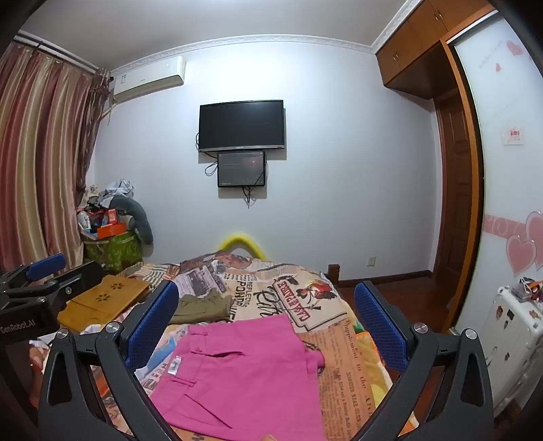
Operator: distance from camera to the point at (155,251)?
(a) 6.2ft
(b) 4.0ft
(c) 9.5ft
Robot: a
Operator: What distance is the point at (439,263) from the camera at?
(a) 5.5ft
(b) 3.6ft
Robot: a
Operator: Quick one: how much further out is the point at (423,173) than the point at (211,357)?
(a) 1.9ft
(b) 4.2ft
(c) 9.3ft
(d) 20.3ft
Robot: b
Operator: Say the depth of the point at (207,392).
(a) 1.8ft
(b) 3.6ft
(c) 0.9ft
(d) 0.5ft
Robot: c
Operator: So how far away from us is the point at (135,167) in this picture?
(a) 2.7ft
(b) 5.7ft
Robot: b
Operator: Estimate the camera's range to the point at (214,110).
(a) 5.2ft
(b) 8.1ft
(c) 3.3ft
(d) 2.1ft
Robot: a
